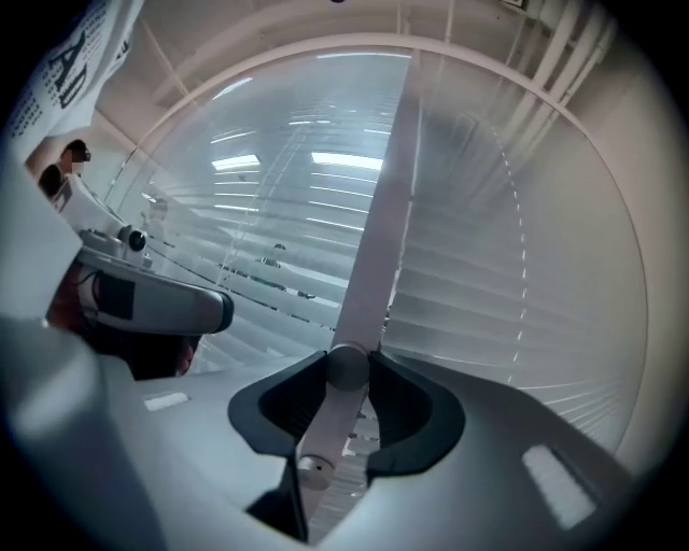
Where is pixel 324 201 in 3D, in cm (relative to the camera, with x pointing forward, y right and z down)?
(20.0, -2.8, -9.2)

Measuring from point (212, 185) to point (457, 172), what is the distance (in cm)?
42.5

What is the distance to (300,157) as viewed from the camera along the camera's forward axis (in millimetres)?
228

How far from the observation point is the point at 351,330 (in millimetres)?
107

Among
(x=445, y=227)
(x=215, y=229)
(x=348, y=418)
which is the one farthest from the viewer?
(x=215, y=229)

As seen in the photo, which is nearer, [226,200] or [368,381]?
[368,381]

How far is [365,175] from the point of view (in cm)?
20.1

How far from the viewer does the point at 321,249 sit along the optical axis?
0.185 metres

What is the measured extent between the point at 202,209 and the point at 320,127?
0.269m

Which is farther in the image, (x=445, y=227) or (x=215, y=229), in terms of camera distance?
(x=215, y=229)

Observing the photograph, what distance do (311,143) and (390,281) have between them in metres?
0.275

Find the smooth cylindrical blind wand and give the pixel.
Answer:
[323, 424]

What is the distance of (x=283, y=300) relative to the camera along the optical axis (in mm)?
176

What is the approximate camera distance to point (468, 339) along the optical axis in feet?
0.429

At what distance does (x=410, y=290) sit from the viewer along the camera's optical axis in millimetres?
149

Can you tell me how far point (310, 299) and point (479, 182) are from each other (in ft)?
0.879

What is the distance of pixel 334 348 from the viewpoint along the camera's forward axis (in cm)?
10.0

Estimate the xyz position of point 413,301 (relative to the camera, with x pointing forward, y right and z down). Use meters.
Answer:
(0.146, 0.065, 0.028)
